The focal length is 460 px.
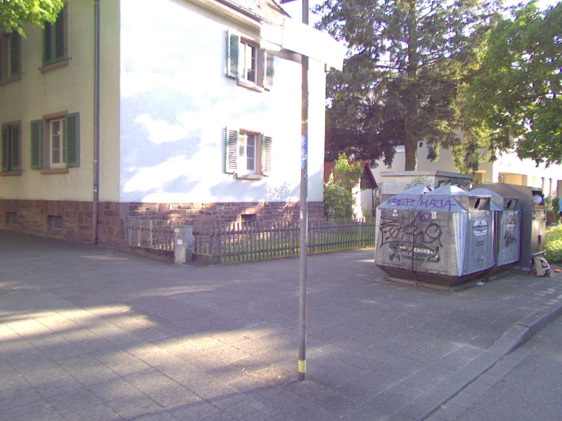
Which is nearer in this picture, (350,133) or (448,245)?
(448,245)

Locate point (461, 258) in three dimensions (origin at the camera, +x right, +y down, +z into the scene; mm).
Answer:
(2731, 714, 7218)

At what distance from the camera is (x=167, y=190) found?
11704mm

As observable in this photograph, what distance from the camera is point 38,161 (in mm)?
12342

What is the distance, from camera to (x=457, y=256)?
7.26 meters

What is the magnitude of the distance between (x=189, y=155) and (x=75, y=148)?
2.96 meters

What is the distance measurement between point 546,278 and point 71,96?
1144 cm

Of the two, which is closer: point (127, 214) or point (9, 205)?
point (127, 214)

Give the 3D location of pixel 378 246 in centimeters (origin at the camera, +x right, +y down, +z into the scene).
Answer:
(168, 60, 814)

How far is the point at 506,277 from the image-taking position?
28.5ft

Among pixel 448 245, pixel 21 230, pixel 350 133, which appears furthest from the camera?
pixel 350 133

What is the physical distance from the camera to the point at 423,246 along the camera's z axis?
24.9ft

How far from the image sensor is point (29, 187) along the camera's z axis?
1279cm

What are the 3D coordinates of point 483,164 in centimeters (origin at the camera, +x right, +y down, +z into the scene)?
(1490, -330, 3510)

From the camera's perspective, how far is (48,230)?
12.2 metres

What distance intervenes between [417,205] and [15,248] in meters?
8.39

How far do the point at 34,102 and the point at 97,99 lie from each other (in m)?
3.19

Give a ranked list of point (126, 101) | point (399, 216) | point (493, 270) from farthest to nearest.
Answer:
point (126, 101), point (493, 270), point (399, 216)

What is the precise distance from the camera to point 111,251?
9993 millimetres

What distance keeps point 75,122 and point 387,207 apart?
8112mm

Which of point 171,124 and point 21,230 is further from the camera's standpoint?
point 21,230

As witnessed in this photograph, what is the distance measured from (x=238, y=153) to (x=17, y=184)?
677cm

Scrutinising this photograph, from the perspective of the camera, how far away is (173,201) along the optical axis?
11820 millimetres
